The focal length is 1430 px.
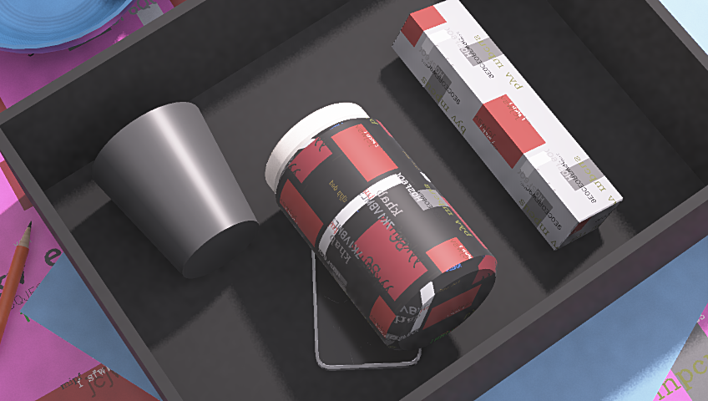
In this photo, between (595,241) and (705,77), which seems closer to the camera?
(705,77)

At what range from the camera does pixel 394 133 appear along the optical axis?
1.014 m

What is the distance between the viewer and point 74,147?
3.197 ft

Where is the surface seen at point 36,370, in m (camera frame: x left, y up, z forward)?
(0.213, -0.114, 0.956)

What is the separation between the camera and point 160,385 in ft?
2.719

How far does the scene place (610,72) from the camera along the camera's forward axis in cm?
102.7

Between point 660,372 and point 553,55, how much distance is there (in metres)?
0.243

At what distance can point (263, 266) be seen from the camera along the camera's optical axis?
0.979 m

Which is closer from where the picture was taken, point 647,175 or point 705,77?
point 705,77

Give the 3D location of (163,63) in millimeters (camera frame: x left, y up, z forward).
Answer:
(128, 91, 955)

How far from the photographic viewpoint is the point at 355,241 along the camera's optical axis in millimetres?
883

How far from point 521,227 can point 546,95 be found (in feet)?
0.339

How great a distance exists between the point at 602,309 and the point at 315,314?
0.195 metres

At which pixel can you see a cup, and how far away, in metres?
(177, 189), 0.916 metres

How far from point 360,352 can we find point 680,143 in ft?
0.880

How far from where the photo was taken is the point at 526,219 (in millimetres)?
990

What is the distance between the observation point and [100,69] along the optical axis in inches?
35.85

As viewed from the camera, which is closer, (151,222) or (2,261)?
(151,222)
